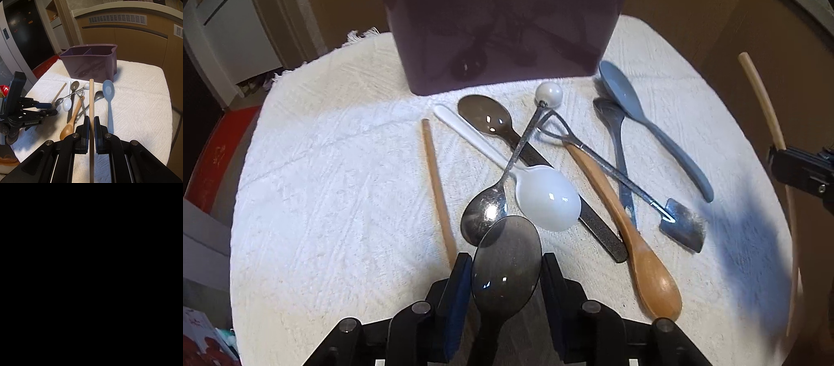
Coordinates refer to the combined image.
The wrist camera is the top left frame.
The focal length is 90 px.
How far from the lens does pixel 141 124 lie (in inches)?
6.80

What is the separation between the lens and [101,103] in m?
0.239

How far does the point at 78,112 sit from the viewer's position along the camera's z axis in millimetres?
235

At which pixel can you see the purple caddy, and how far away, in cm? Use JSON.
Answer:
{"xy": [89, 62], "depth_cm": 24.1}

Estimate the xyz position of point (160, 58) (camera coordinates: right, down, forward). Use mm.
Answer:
(503, -249, 448)

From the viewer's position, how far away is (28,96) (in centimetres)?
34.6

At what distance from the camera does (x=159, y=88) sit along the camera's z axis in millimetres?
222

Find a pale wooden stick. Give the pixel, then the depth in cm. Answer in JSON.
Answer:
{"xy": [91, 112], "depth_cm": 12.1}

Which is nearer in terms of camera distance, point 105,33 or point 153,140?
point 153,140

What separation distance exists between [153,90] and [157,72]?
115mm

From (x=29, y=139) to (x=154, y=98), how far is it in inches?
16.29

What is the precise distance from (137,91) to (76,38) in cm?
101.1

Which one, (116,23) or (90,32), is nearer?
(116,23)

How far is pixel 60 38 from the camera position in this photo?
5.440 feet

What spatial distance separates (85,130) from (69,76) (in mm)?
314

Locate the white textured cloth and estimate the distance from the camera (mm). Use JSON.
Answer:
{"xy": [140, 98], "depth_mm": 219}

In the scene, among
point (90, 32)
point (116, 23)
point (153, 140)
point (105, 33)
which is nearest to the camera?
point (153, 140)

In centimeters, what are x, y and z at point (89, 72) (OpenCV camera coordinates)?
(-0.5, -6.0, 27.7)

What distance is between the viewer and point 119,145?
0.194 ft

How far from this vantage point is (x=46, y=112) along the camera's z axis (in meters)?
0.205
